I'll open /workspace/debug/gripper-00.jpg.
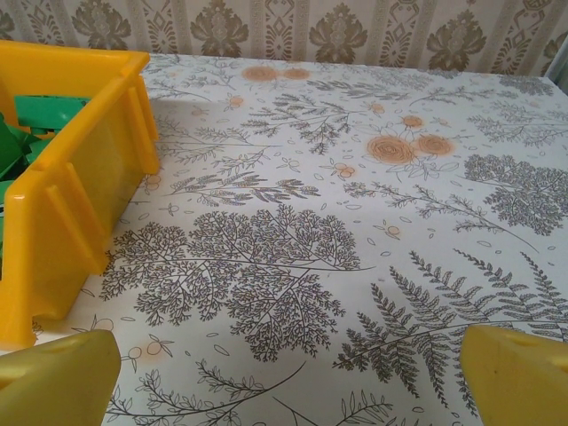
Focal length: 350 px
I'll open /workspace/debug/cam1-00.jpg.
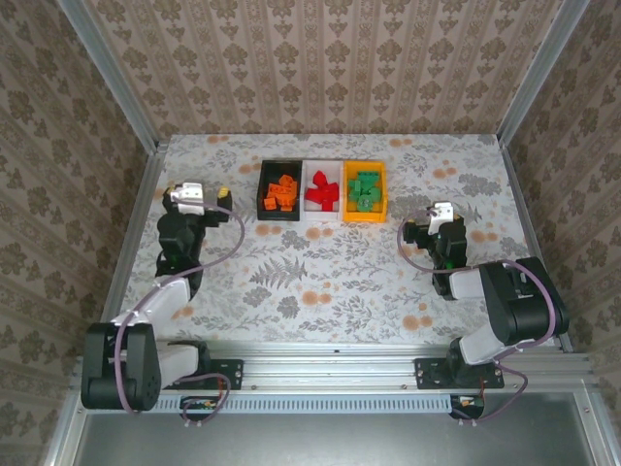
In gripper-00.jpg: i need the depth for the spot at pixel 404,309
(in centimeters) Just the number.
19.0
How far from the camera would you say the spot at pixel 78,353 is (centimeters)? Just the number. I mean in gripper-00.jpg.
7.8
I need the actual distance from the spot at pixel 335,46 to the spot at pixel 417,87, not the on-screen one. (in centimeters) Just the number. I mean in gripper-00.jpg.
11.4
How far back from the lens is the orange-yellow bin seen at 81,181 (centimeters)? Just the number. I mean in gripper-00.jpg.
17.1
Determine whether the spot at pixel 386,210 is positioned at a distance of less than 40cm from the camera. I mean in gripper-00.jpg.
Yep.
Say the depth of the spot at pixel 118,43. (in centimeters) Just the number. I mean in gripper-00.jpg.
42.2
